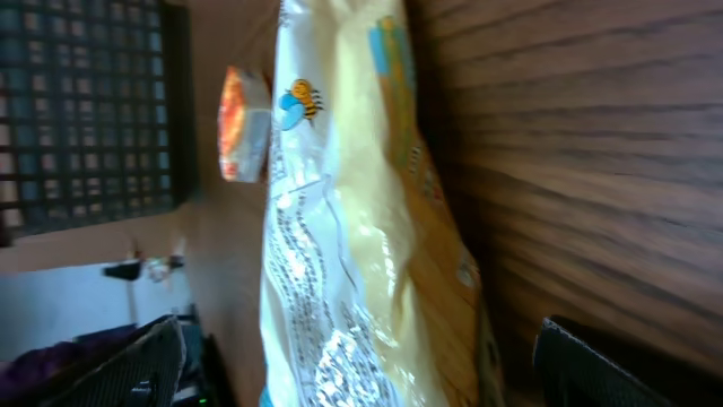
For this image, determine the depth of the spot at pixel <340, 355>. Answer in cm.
10.7 centimeters
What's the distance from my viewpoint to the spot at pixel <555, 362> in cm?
8.5 centimeters
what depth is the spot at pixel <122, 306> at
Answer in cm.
370.6 centimeters
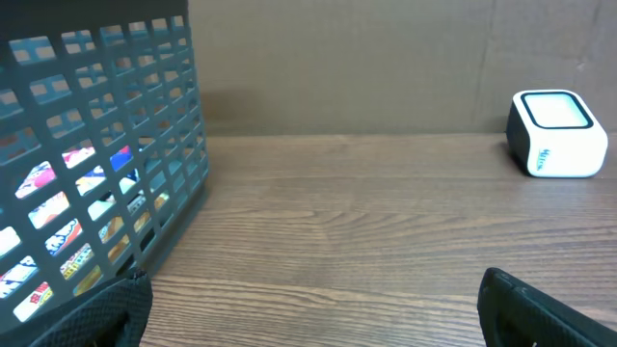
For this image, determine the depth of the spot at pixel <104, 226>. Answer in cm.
24.5 centimeters
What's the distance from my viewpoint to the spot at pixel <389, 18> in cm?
53.5 centimeters
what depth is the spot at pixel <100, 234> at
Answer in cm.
23.9 centimeters
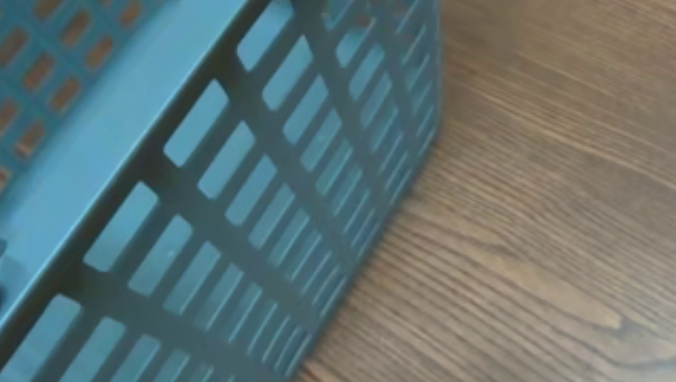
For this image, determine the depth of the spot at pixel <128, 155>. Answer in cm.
16.6 centimeters
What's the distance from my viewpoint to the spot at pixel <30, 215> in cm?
16.3 centimeters
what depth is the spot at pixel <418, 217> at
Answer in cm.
44.3 centimeters
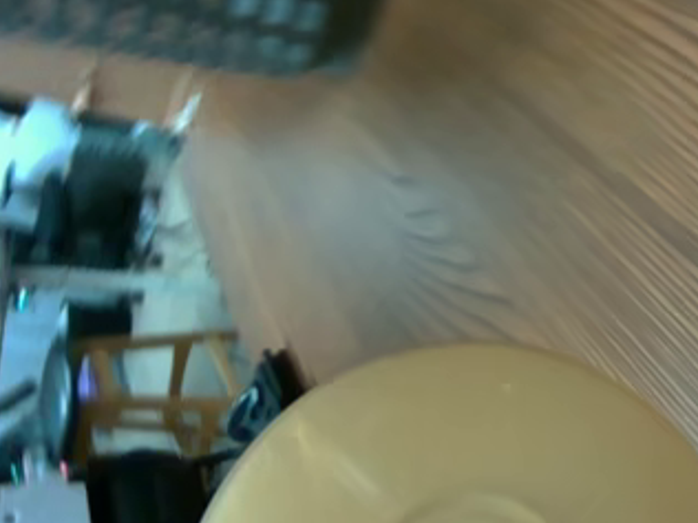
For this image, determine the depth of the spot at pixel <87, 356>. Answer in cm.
251.5 centimeters
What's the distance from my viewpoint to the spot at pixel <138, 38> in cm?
48.4 centimeters
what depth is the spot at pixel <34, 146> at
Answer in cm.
432.9 centimeters
